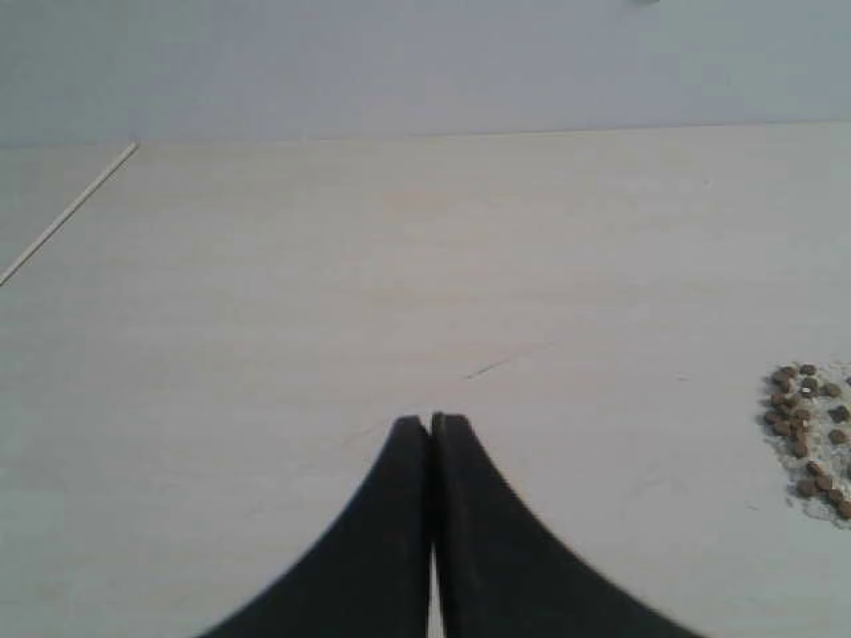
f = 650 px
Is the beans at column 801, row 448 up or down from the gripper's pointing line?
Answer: down
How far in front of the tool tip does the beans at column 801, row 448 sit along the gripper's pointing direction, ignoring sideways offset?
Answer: 17.4 cm
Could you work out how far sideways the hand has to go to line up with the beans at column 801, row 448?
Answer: right: 18.3 cm
